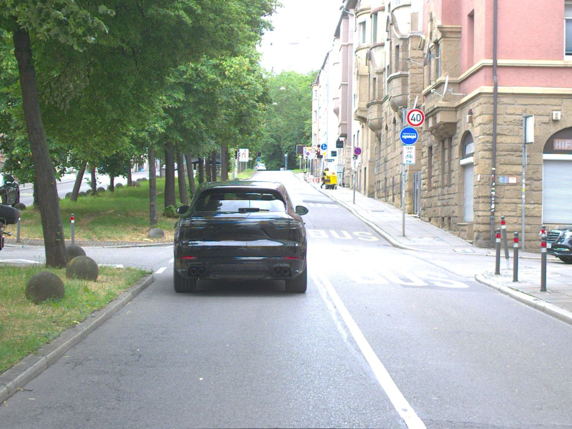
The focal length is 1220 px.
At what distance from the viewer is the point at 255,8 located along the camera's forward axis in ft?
75.3

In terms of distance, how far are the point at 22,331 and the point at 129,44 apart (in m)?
9.23

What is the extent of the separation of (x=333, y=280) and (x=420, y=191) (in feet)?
113

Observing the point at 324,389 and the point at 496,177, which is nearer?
the point at 324,389

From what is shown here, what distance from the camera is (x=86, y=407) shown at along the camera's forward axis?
343 inches

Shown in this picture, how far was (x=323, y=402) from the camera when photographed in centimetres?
901

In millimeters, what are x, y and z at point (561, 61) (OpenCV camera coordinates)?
(8210, -4533, 36535)

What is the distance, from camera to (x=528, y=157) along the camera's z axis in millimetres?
36462

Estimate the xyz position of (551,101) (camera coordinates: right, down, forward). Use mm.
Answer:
(7907, -3339, 36483)

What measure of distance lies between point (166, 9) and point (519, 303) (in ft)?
23.7

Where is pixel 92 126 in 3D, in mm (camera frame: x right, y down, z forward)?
(-3561, -1608, 22461)

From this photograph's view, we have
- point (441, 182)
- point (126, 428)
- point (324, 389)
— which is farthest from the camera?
point (441, 182)

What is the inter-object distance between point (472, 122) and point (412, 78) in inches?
628

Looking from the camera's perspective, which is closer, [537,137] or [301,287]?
[301,287]

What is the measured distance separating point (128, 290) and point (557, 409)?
9260mm

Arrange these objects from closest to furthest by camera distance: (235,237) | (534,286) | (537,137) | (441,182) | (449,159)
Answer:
(235,237) < (534,286) < (537,137) < (449,159) < (441,182)

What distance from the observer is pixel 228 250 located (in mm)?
17046

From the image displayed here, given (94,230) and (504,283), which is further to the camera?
(94,230)

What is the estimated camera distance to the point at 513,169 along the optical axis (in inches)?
1435

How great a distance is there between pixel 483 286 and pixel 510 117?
16.1 m

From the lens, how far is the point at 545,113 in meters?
36.4

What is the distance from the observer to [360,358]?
11457 mm

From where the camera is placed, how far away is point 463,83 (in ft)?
135
